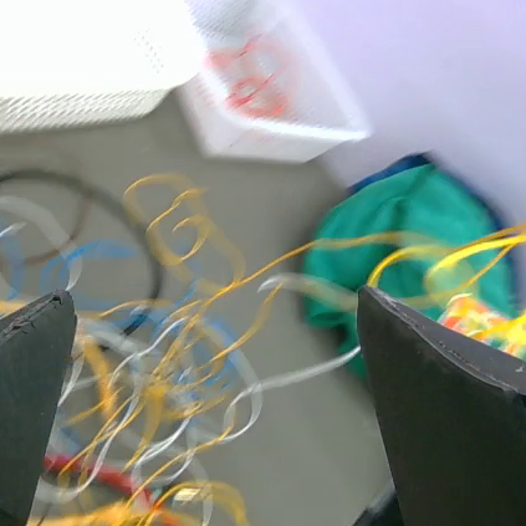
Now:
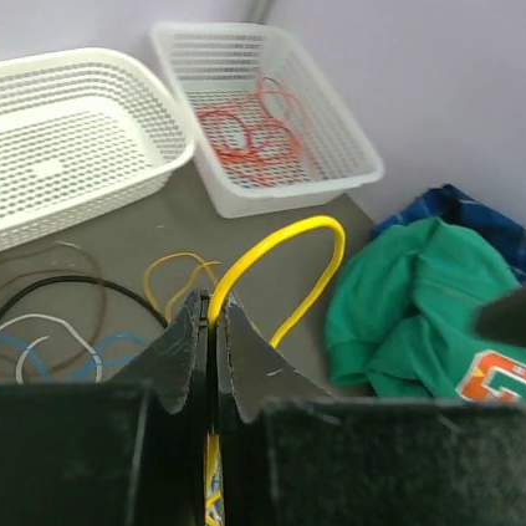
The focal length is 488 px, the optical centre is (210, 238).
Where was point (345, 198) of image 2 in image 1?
[326, 158]
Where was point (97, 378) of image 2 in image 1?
[72, 278]
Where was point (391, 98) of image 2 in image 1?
[380, 69]
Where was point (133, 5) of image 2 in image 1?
out of view
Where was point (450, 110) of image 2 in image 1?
[437, 83]
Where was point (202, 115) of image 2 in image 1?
hidden
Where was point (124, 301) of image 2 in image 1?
[106, 210]
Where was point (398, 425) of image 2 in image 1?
on the gripper
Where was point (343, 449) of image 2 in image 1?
on the gripper
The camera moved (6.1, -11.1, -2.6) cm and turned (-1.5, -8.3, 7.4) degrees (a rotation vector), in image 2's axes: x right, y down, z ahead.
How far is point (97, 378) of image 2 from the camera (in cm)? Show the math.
Match in image 1: (72, 278)
Lens distortion: small
Corrected for the turn = (72, 278) rotated by (1.5, 8.3, -7.4) degrees = (151, 277)
Shift in y = 277 − 378 = -101 px
Pixels from centre = 277 − 238 = 39 px
Depth = (focal length × move down − pixels from centre × move ahead) / shift = (488 × (-11.1) − 39 × (-2.6)) / (-101) = (-5416.8 − (-101.4)) / (-101) = -5315.4 / (-101) = 52.6 cm
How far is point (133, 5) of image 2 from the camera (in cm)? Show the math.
Match in image 1: out of view, so can't triangulate
Depth ≈ 69.1 cm
